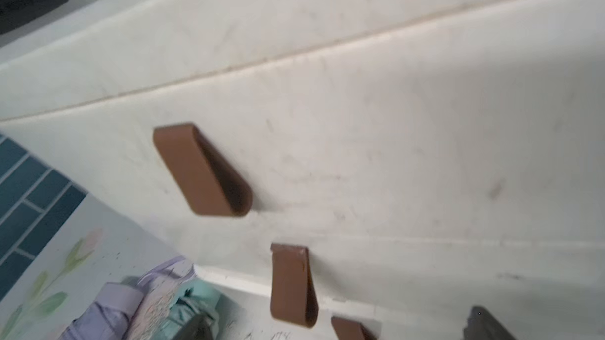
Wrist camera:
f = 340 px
State the gripper-frame displacement from the fingertips to the brown handle at [217, 194]. (Unit: cm) No need to be exact.
Answer: left 4 cm; up 2 cm; forward 3 cm
